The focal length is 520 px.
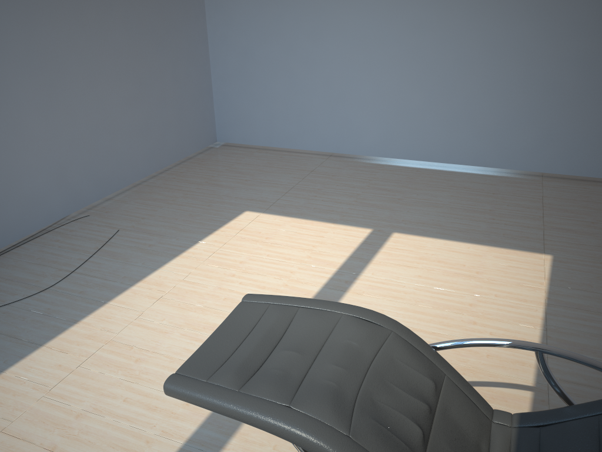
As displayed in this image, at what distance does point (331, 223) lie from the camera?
179 inches

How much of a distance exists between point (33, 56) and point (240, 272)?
95.7 inches

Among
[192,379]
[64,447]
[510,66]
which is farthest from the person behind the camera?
[510,66]

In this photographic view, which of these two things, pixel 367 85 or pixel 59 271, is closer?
pixel 59 271

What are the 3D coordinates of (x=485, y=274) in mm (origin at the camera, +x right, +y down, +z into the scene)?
(1306, 344, 3695)

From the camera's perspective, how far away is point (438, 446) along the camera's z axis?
174cm

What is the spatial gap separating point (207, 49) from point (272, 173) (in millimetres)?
1891

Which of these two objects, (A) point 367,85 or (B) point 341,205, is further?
(A) point 367,85

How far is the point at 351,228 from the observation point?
4.45 m

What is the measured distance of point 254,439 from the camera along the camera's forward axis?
93.8 inches

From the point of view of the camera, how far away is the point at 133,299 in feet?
11.4

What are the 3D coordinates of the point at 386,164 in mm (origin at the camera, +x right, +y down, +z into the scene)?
(990, -711, 6034)

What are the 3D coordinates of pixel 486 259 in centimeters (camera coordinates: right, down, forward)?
(139, 25, 390)

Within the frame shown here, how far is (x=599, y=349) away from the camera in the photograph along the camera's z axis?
2916 mm

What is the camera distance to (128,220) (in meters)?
4.71

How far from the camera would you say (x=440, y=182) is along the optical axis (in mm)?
5453

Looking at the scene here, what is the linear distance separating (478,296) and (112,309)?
240 cm

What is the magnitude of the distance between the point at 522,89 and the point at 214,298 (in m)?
3.85

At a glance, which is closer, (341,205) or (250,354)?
(250,354)

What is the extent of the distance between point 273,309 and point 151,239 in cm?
252

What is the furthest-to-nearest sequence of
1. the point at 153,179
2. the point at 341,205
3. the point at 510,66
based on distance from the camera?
1. the point at 153,179
2. the point at 510,66
3. the point at 341,205

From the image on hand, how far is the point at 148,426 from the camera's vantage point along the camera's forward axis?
2.46m

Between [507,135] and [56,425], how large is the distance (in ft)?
16.1
